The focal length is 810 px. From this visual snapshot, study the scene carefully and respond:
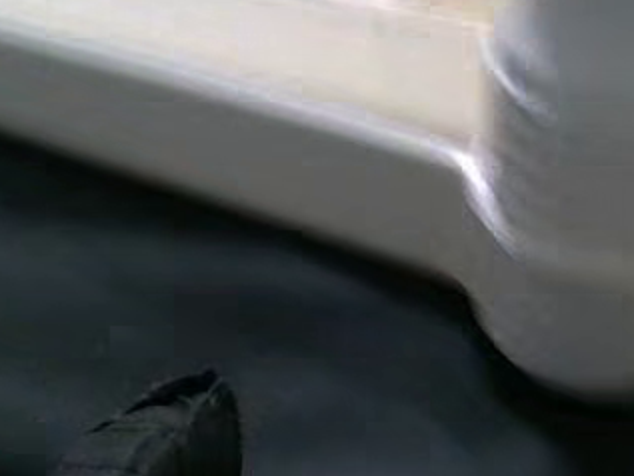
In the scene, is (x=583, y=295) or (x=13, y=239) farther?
(x=13, y=239)

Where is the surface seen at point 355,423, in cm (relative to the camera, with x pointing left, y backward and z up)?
(-0.8, -15.8, -3.7)

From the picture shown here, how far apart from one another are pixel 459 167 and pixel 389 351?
1.69 inches

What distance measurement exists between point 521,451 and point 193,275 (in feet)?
0.298

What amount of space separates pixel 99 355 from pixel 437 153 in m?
0.088

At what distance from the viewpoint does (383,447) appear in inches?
6.03

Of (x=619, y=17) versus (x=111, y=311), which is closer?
(x=619, y=17)

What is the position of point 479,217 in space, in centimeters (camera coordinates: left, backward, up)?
(-2.9, -14.4, 0.4)

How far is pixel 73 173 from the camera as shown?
0.770 ft

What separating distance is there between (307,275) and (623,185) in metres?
0.092

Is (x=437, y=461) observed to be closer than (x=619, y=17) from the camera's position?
No

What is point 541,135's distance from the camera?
11.2 cm

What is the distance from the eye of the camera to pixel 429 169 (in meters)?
0.160

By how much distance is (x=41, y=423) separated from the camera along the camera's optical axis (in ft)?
0.567

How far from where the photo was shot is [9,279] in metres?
0.208

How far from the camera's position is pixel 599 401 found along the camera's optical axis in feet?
0.483

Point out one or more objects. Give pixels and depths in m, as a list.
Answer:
- corner socket [631,275]: 0.123 m

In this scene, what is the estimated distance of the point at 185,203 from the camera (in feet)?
0.712
